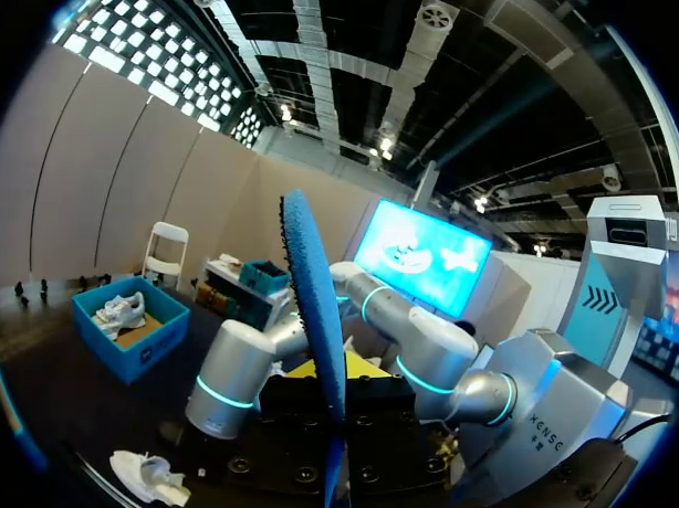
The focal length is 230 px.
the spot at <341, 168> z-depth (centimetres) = 715
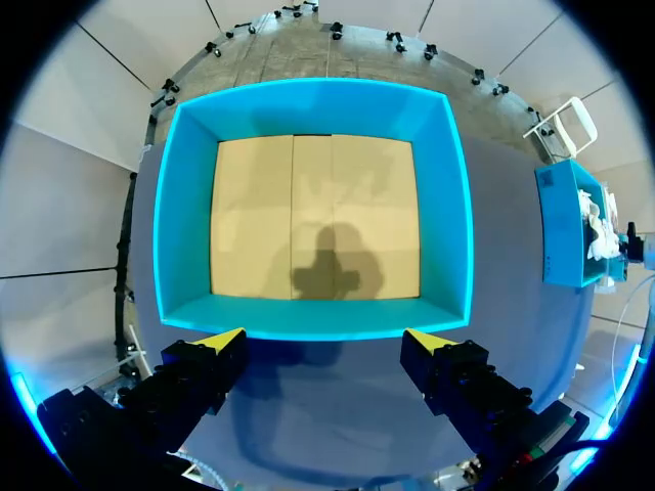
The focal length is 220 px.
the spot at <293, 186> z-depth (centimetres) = 34
